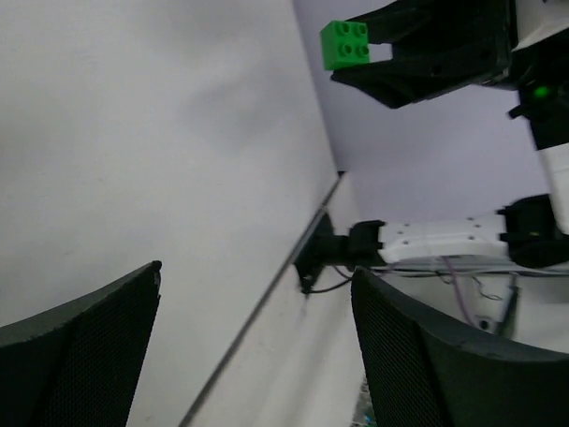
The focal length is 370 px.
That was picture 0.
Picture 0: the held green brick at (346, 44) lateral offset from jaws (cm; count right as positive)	6
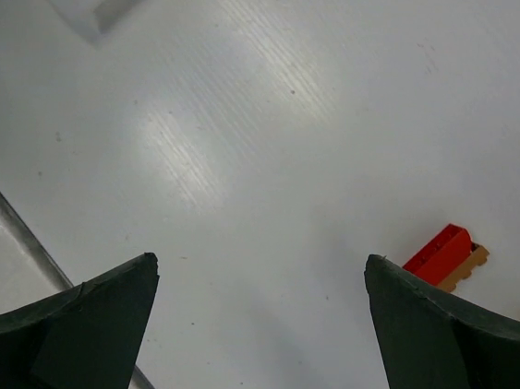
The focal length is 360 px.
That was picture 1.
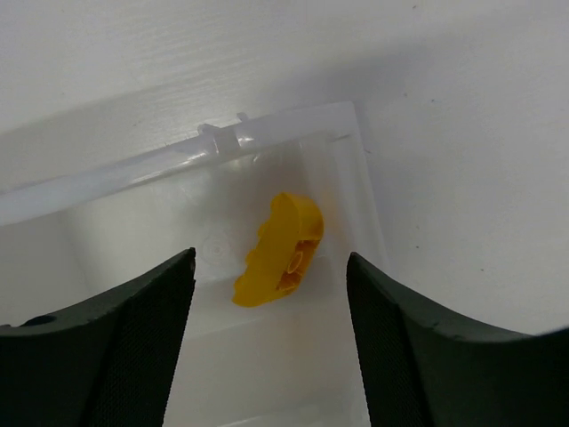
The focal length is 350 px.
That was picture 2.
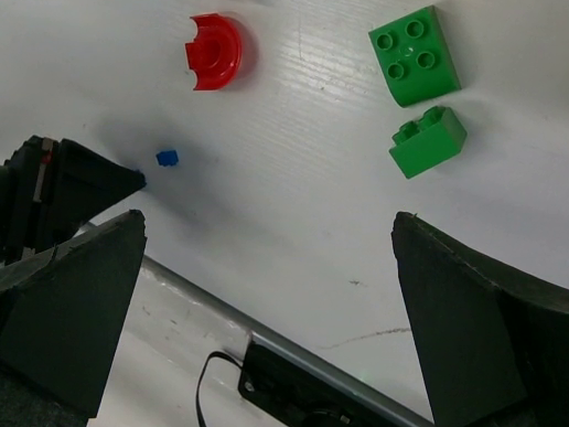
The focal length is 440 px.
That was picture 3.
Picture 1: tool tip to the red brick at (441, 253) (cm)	19
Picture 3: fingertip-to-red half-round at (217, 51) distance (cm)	17
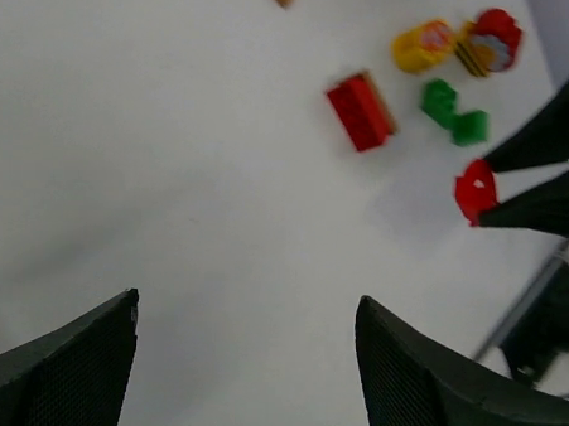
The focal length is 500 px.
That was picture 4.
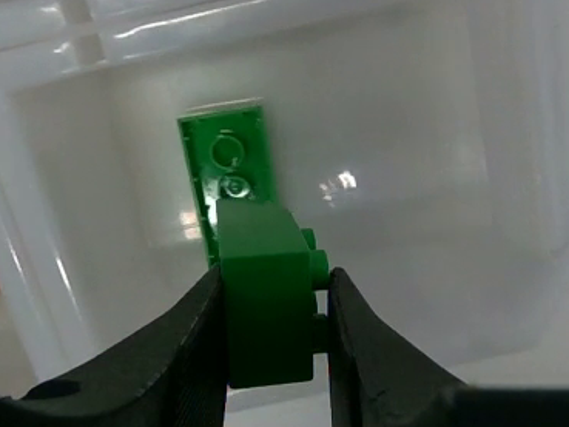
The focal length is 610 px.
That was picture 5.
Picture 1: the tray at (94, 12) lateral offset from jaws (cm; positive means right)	-16
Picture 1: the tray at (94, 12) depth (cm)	32
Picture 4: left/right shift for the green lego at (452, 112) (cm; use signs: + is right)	20
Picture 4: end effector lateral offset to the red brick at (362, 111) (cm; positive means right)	9
